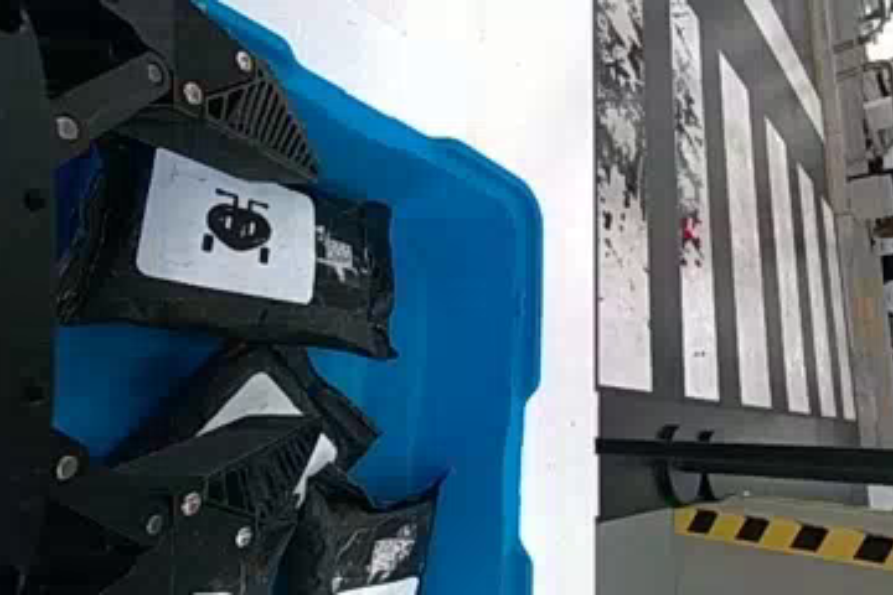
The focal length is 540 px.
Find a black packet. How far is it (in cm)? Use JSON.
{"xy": [212, 254], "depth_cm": 19.9}
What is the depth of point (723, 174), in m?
3.249
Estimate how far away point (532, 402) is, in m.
0.410
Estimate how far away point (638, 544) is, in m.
1.958
